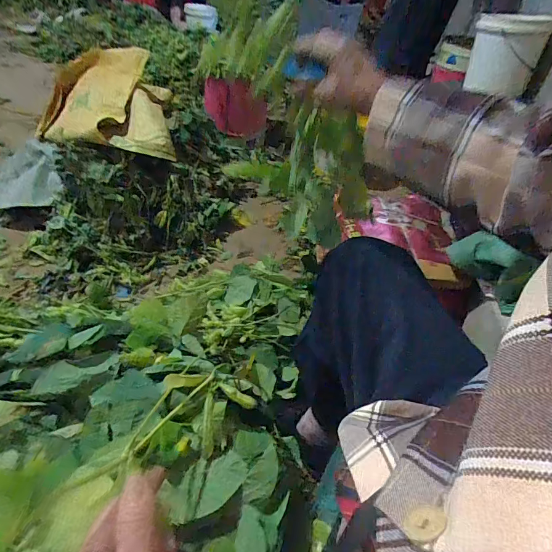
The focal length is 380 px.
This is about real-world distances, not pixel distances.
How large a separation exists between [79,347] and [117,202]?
2.204 ft

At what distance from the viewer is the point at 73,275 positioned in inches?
37.81

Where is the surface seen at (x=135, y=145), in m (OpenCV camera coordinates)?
(-0.362, -0.335, 0.967)

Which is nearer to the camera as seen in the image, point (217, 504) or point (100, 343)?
point (217, 504)

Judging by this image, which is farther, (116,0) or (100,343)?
(116,0)

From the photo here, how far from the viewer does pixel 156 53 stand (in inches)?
62.81

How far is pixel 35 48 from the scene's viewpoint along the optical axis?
1.776 m

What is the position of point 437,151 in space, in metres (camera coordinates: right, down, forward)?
(0.163, -0.125, 0.379)

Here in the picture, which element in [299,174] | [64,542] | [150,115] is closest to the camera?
[64,542]

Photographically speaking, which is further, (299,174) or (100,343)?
(299,174)

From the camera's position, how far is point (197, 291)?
924 mm

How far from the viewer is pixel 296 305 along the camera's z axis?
0.909 m

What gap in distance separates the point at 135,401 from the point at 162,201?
781 millimetres

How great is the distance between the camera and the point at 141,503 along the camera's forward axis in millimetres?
245

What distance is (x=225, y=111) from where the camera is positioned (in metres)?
1.603

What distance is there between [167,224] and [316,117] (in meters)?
0.686

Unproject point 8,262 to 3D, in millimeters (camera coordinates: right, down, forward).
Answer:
(-695, -36, 978)

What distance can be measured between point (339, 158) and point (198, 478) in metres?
0.466

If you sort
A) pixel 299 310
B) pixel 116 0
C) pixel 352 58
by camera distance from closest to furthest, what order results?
pixel 352 58 < pixel 299 310 < pixel 116 0

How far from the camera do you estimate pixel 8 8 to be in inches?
64.10

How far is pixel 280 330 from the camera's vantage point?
2.814 ft

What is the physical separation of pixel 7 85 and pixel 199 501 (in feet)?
7.424

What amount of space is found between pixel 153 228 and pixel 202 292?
272 mm
